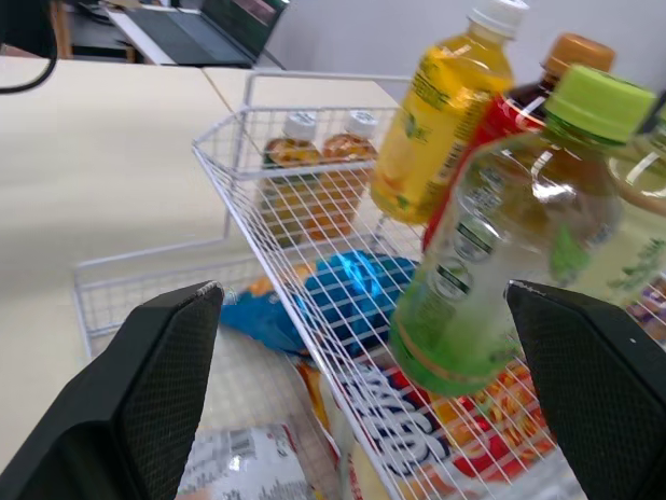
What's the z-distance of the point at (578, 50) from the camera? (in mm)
Maybe 200 mm.
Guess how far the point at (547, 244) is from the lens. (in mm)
Around 150 mm.
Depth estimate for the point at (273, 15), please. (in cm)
Roughly 111.1 cm from the viewpoint.
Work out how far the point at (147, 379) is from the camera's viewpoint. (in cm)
About 6.2 cm.
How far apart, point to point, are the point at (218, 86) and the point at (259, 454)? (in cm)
About 61.2 cm.
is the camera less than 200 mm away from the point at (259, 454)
no
